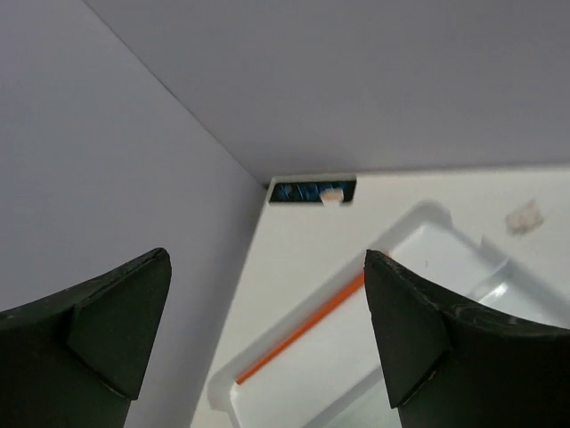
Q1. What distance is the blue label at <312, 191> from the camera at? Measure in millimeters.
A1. 406 millimeters

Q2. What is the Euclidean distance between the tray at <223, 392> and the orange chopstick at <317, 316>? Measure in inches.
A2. 4.6 inches

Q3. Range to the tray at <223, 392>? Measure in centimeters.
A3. 33.1 centimeters

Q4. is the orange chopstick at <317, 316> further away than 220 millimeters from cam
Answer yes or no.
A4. yes

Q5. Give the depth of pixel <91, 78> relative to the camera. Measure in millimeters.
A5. 290 millimeters

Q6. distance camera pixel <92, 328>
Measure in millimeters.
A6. 89 millimeters

